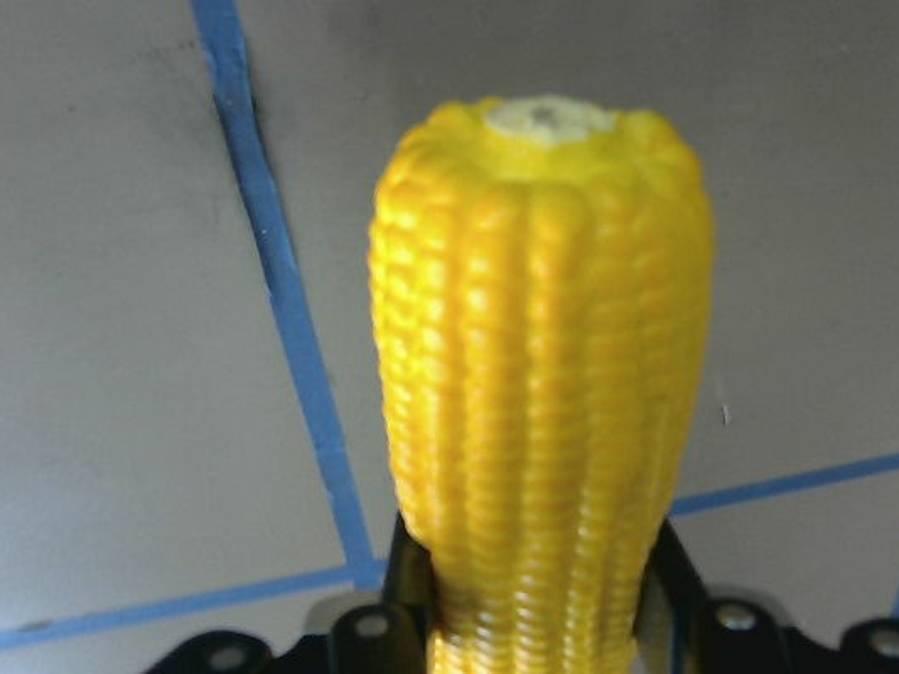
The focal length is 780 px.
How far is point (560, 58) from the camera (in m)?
0.202
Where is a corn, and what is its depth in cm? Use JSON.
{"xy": [542, 228], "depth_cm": 9.8}
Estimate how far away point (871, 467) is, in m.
0.311
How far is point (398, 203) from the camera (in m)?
0.106
